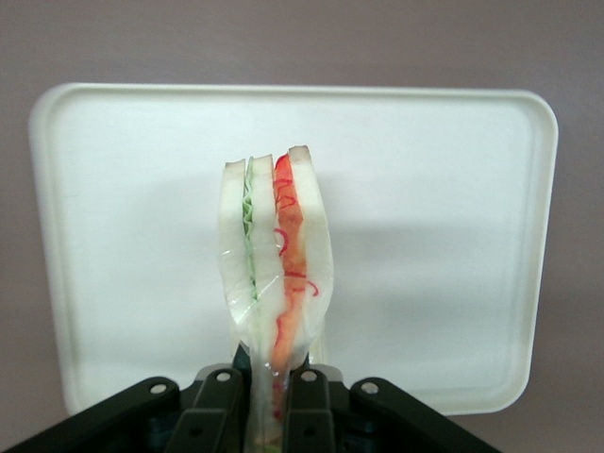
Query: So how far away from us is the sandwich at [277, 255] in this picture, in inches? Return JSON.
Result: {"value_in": 5.8}
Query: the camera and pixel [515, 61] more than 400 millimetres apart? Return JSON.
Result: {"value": false}
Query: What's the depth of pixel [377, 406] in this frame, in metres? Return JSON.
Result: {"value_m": 0.102}
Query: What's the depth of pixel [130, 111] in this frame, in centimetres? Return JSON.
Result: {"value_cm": 25.8}
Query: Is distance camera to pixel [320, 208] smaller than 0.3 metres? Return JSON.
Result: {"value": true}
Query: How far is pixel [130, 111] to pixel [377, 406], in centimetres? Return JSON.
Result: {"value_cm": 25.1}
